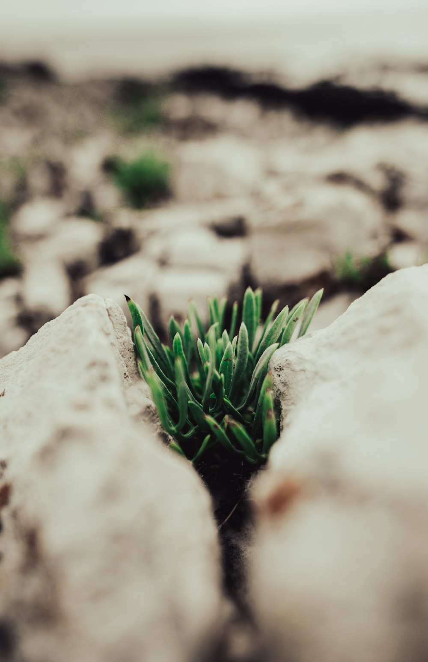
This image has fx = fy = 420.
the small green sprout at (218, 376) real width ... 75mm
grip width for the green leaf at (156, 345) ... 4mm
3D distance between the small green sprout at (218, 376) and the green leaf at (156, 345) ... 34mm
